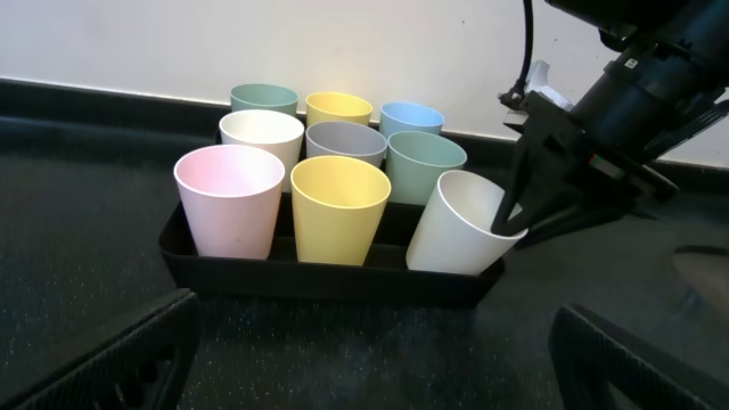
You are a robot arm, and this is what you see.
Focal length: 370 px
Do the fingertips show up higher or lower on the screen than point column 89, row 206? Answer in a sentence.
In the photo, the fingertips appear lower than point column 89, row 206.
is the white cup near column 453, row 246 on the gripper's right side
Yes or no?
Yes
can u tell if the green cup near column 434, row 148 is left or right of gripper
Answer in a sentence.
The side of the gripper that the green cup near column 434, row 148 is on is the right.
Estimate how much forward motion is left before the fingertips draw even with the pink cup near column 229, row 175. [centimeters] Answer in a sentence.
The forward distance from the fingertips along the approach axis to the pink cup near column 229, row 175 is 19.4 cm.
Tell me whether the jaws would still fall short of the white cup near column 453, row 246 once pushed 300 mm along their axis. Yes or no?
No
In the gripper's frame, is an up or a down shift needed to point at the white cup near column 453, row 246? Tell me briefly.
The gripper should go down.
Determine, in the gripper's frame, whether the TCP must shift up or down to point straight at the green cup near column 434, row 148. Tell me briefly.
It's down.
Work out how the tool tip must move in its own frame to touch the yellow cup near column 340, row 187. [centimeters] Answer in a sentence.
Go 2.7 cm to the left, 4.7 cm down and 20.6 cm forward.
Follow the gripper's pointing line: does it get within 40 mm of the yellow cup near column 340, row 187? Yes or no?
No
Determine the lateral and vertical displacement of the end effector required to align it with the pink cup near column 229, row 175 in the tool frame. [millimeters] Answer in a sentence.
The gripper should go 113 mm to the left and 35 mm down.
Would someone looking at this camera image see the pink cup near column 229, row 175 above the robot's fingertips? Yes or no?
Yes.
